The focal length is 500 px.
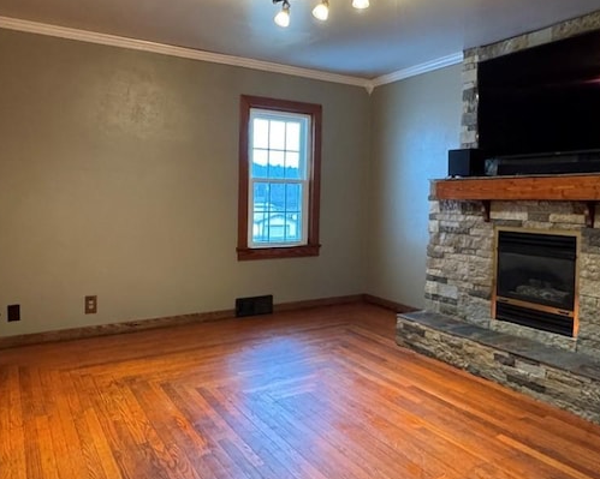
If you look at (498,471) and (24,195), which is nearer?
(498,471)

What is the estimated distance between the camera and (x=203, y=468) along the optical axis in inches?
85.2

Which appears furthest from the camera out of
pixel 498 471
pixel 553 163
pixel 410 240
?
pixel 410 240

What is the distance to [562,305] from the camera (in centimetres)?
321

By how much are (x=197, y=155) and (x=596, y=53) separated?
10.2 feet

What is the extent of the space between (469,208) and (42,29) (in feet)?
11.4

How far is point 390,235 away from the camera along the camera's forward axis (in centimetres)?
514

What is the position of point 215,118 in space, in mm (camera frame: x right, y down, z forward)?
(-757, -1095, 4482)

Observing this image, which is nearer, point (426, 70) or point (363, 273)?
point (426, 70)

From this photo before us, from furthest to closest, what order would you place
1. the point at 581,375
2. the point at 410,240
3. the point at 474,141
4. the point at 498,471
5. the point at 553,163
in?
the point at 410,240 > the point at 474,141 > the point at 553,163 > the point at 581,375 > the point at 498,471

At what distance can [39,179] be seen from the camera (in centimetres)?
380

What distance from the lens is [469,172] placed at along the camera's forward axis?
3.77 m

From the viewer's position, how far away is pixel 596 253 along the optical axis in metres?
3.00

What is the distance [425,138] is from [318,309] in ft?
6.52

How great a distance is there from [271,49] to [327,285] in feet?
7.89

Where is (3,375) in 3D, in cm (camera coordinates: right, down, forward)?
(-187, 85, 323)

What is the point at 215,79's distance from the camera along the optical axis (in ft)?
14.6

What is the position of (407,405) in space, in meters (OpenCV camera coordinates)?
(0.60, 0.93, 2.83)

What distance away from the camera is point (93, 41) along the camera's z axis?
12.7 ft

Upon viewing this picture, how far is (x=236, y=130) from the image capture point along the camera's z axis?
180 inches

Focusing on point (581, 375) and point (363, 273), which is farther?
point (363, 273)

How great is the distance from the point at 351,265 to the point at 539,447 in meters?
3.14

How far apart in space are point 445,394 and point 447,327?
736 mm
